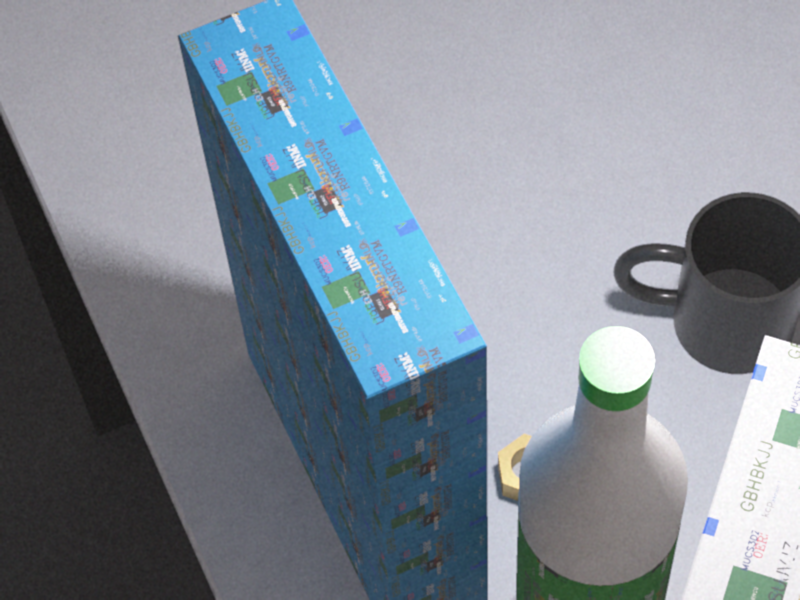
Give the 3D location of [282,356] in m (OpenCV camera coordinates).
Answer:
(-0.059, 0.028, 1.026)

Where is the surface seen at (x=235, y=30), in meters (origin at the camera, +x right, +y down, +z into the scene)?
(-0.073, -0.119, 0.910)

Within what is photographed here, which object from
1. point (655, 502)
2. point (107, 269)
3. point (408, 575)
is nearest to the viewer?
point (655, 502)

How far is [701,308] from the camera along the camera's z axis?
1115 mm

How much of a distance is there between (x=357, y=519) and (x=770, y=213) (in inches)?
11.71

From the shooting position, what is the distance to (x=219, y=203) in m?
1.01

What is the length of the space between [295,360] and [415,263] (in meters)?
0.15

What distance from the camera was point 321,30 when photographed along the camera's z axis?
1288 mm

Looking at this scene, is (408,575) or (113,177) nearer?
(408,575)

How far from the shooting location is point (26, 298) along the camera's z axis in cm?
221.8

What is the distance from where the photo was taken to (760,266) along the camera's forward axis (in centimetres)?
117.7

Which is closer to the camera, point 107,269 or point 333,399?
point 333,399

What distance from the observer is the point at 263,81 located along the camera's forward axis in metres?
0.90

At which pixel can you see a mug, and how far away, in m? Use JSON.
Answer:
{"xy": [737, 263], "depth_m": 1.182}

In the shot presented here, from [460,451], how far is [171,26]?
0.49 m

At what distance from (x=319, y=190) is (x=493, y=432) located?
317 mm

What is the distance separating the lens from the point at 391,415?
84.2cm

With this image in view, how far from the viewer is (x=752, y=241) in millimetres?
1158
